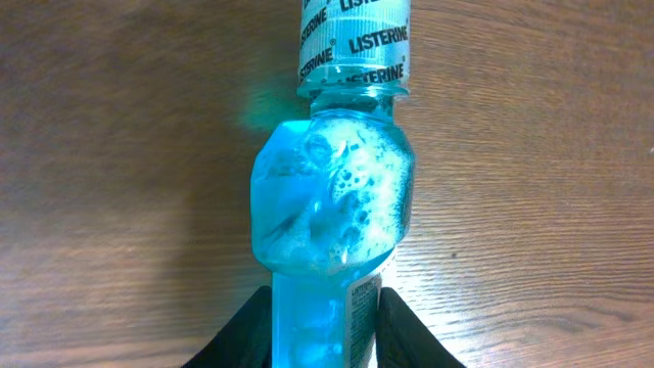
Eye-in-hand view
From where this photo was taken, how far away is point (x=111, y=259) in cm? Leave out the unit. 11.7
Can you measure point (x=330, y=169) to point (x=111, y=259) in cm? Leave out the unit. 9.6
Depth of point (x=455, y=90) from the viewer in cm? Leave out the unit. 15.3
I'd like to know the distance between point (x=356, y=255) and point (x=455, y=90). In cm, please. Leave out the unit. 11.5
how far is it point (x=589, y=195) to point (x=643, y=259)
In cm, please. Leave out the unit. 7.4
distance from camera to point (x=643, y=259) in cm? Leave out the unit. 21.6
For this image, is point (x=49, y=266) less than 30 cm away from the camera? yes
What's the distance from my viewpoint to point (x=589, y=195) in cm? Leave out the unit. 19.2
